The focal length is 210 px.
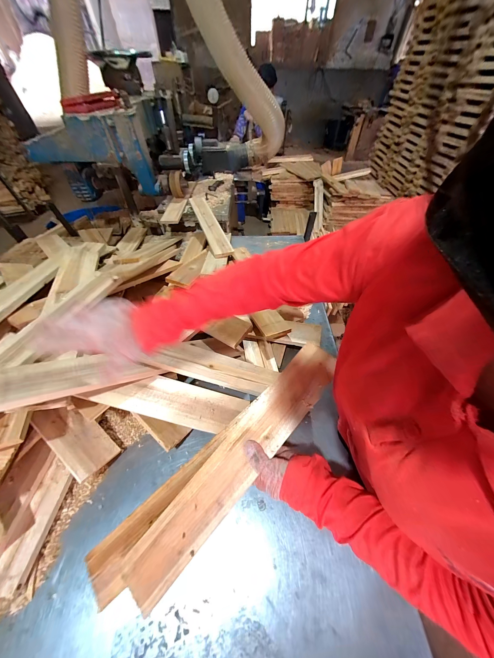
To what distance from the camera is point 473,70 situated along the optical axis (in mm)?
1339

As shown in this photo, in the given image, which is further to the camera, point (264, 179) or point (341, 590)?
point (264, 179)

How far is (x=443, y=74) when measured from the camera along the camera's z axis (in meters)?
1.539

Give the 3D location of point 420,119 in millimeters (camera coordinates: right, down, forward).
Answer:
(1430, -1729, 1722)

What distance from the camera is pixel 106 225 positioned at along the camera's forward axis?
131.7 cm

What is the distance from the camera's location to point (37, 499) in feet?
1.310

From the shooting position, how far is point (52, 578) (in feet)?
1.173

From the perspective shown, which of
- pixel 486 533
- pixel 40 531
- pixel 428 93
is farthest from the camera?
pixel 428 93

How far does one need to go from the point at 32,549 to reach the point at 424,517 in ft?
1.959

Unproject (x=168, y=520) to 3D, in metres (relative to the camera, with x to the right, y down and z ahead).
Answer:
(-0.128, 0.311, 0.339)

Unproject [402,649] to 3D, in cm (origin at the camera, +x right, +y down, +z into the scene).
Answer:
(23.2, 48.0, 31.2)

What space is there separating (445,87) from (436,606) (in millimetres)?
2750

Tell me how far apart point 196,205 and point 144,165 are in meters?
0.260

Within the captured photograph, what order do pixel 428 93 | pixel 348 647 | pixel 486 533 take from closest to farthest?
pixel 486 533
pixel 348 647
pixel 428 93

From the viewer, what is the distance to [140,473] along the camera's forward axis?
455 millimetres

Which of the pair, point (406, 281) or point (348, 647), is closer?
point (406, 281)

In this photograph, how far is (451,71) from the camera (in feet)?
4.855

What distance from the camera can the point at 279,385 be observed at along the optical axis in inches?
15.53

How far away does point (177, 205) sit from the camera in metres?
1.062

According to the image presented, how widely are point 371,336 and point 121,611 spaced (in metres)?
0.572

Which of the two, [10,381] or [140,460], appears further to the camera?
[140,460]

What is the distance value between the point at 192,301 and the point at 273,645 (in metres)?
0.543
